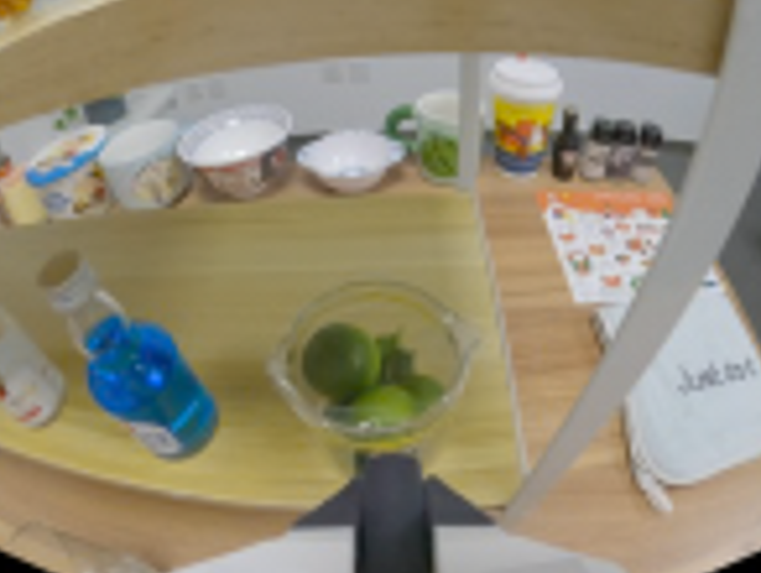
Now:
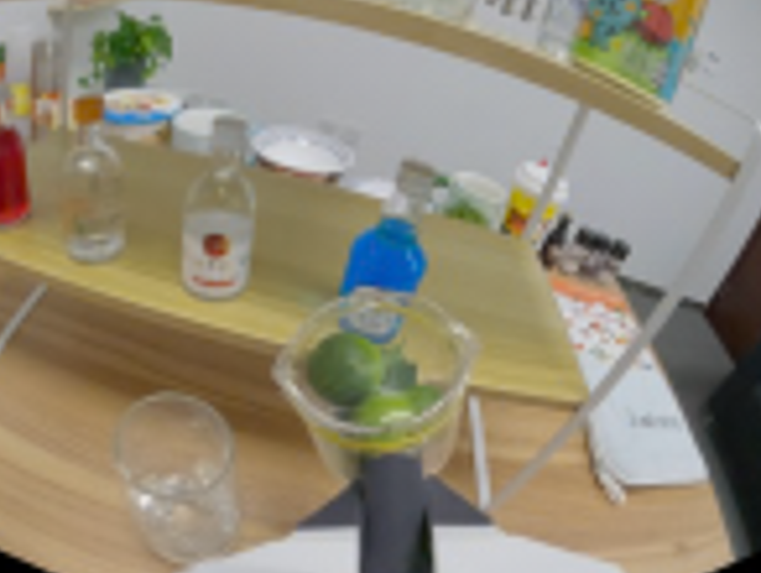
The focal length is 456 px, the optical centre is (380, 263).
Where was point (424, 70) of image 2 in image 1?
out of view
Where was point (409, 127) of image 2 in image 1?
hidden
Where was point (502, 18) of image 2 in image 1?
out of view
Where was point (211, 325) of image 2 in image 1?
[36, 458]
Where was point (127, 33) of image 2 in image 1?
hidden
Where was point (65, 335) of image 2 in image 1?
hidden
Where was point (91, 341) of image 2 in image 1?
hidden
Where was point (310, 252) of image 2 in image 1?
hidden
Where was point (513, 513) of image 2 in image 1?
hidden
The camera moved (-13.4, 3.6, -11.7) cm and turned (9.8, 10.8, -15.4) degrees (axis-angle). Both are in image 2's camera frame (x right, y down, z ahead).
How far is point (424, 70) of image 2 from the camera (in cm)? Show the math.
In image 1: out of view, so can't triangulate
Depth ≈ 185.3 cm
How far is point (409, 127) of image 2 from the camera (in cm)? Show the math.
In image 1: hidden, so can't triangulate
Depth ≈ 200.5 cm
